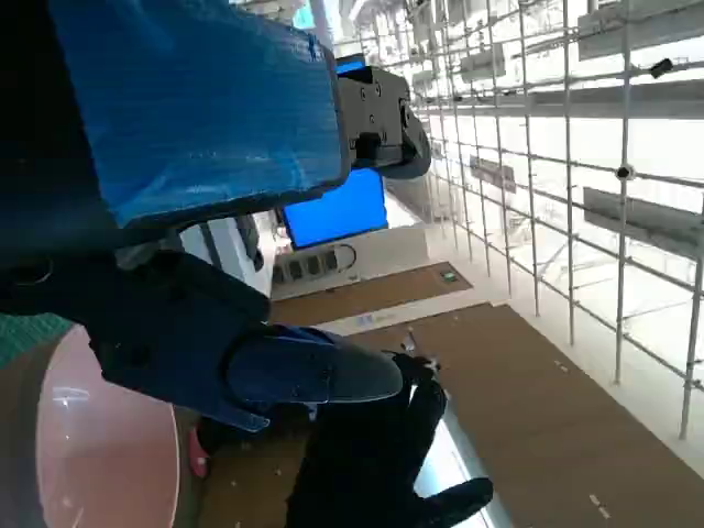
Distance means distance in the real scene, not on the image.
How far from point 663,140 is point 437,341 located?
2.092 meters

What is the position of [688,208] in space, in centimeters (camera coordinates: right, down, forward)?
(205.1, -35.6, 259.5)

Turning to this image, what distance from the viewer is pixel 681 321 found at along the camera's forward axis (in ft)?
9.433

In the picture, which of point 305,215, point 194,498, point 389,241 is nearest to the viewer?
point 305,215

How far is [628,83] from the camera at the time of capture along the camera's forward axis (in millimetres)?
2660

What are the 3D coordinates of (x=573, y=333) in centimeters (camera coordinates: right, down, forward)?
(185.4, 55.7, 356.6)

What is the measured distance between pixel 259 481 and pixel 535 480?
1.541m

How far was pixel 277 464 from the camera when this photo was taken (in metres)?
2.596

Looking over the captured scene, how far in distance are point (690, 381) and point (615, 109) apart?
1.850 m

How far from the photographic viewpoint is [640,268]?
3067 mm

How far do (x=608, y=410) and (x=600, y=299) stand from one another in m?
1.142

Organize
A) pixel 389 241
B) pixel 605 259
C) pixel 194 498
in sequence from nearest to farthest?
pixel 194 498 < pixel 605 259 < pixel 389 241

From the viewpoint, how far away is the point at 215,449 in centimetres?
268.3

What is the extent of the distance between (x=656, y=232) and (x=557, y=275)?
1133mm

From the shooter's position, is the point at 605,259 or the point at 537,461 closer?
the point at 537,461

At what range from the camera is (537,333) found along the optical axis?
3.495 metres

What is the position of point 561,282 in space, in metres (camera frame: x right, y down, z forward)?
(1.903, 0.137, 3.875)

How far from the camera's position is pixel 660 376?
2.988 m

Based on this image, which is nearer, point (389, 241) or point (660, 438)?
point (660, 438)

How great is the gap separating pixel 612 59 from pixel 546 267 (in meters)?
1.820

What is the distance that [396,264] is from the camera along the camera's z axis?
206.72 inches

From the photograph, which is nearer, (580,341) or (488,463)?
(488,463)

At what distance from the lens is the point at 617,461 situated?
2314mm
